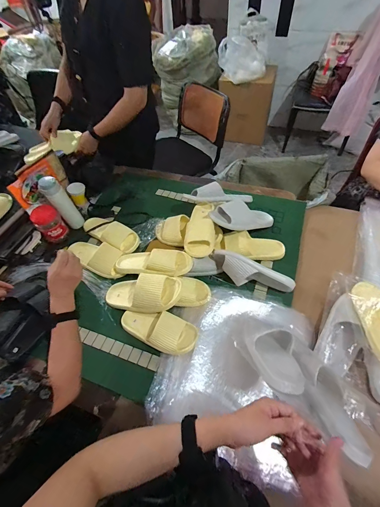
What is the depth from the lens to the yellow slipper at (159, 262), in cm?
85.6
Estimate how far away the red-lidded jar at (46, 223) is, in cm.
98.9
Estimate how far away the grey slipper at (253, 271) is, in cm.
79.6
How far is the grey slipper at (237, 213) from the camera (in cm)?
90.1
